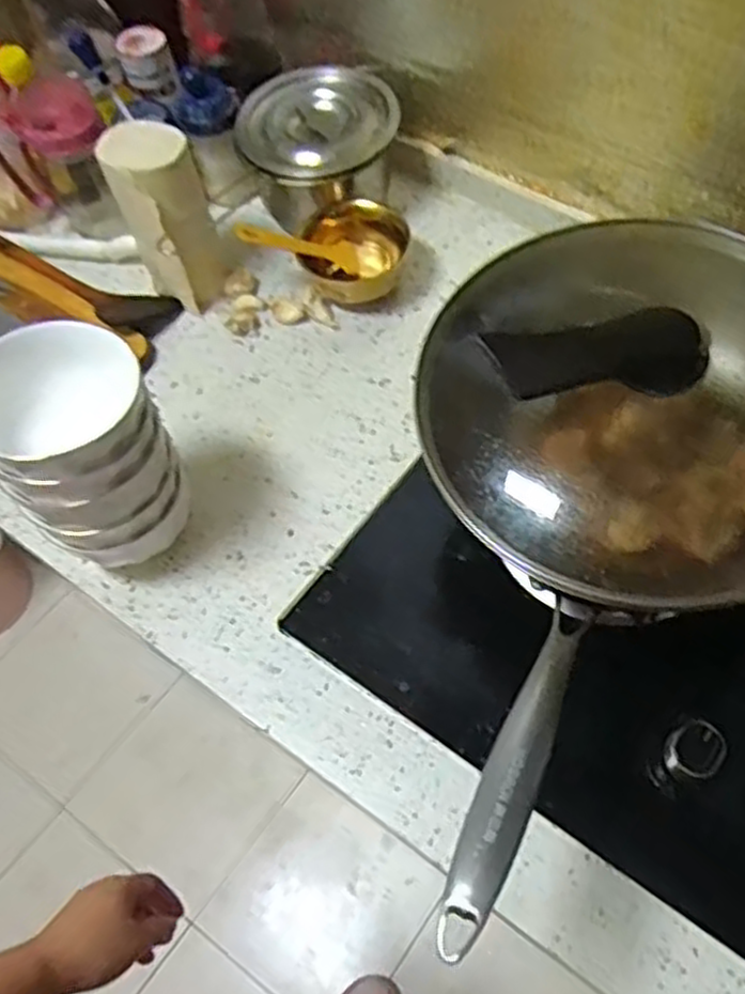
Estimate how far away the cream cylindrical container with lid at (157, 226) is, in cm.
78.8
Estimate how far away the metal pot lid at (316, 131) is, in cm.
85.6
